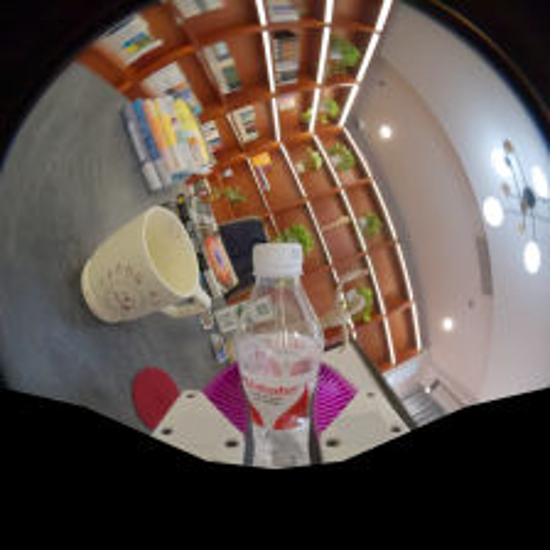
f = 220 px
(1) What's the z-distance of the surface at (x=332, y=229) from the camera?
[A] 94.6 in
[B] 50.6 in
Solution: A
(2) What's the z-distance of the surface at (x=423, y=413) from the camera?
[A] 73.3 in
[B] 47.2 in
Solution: A
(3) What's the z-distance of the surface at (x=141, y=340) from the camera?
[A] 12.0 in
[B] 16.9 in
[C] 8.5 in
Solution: C
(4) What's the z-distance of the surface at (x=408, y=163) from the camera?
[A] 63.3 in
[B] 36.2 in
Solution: A
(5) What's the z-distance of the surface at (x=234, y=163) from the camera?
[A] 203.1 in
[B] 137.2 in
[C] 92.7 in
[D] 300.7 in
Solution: C
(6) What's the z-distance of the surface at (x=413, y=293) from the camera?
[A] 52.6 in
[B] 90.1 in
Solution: B
